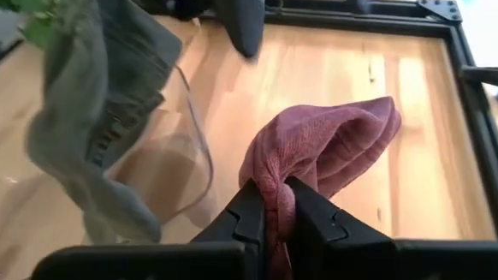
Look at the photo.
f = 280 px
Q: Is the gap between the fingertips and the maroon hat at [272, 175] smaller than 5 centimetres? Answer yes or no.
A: Yes.
